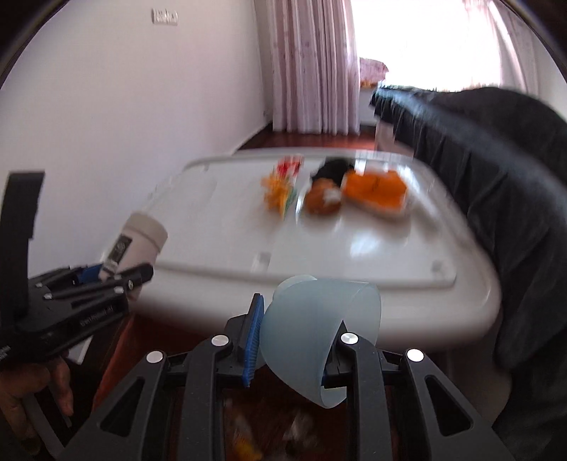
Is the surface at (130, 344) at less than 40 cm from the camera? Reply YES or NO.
YES
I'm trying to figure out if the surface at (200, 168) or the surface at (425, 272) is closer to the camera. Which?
the surface at (425, 272)
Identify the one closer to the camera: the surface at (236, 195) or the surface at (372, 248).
the surface at (372, 248)
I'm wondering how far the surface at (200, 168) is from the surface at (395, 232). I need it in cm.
approx. 47.6 cm
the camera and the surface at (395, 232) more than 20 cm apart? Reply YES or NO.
YES
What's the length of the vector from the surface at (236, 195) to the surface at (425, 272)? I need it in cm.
approx. 33.6 cm
